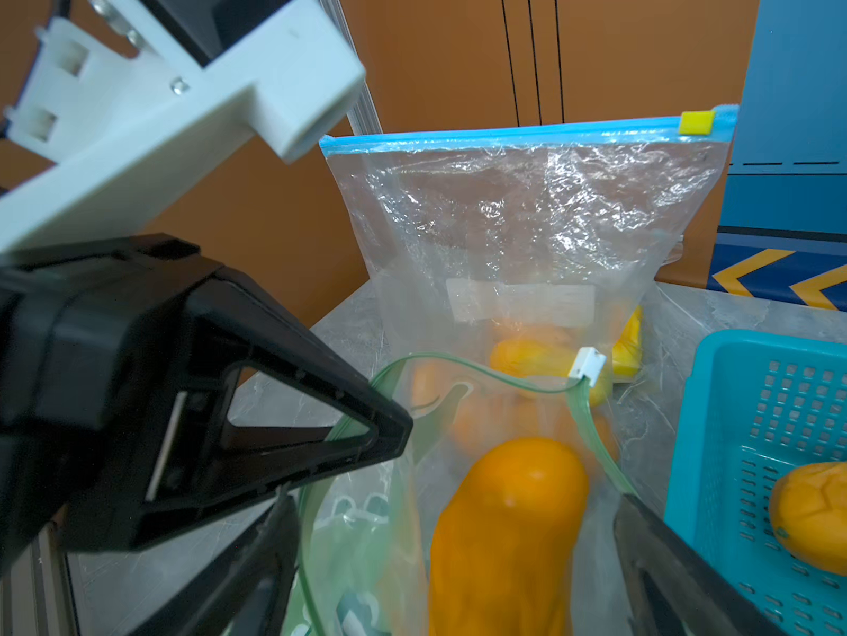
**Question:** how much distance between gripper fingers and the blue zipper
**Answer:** Around 188 millimetres.

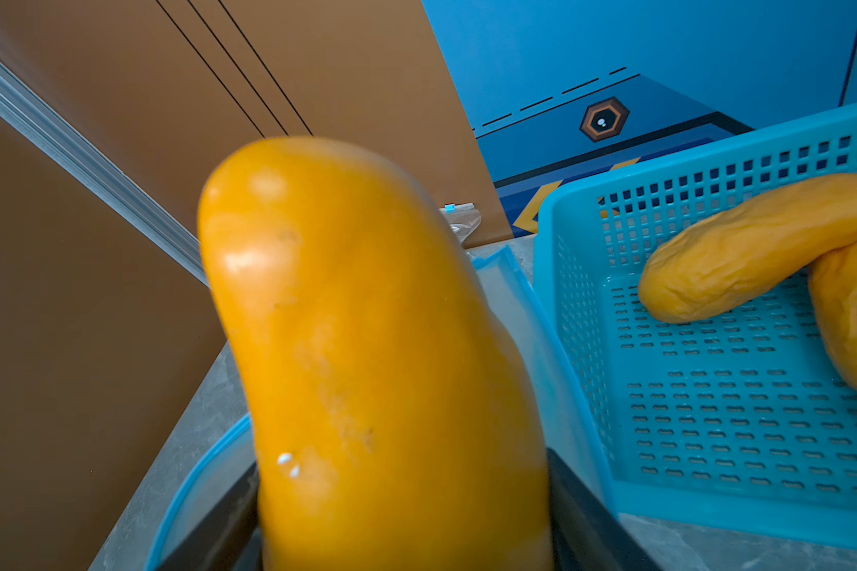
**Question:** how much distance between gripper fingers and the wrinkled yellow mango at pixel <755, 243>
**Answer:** Around 303 millimetres.

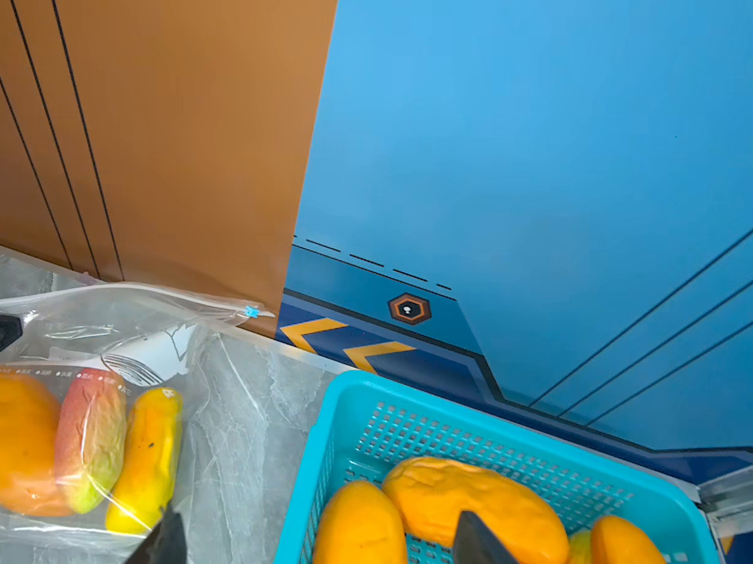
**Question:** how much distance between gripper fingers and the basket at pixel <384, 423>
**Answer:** Around 316 millimetres.

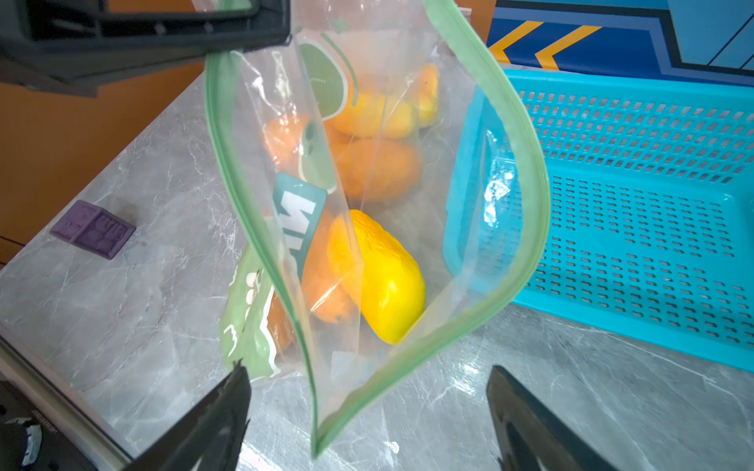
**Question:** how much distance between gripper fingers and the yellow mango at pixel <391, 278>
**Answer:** Around 134 millimetres.

